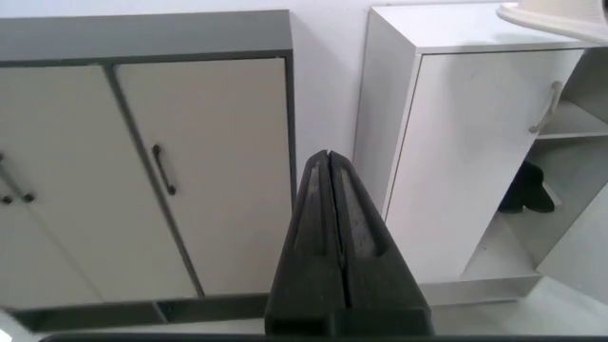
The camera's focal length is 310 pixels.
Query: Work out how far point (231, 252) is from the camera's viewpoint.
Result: About 668 mm.
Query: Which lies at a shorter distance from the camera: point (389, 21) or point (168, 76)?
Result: Point (168, 76).
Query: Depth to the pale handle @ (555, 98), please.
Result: About 471 mm.
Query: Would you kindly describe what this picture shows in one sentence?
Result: A dark gripper points towards a white wall with a grey-framed cabinet with pale doors on the left and a white cabinet on the right, which has open shelves holding a dark item and a pale object on top.
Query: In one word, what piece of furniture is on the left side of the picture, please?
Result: Cabinet
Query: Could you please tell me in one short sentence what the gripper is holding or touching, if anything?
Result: The gripper does not appear to be holding anything.
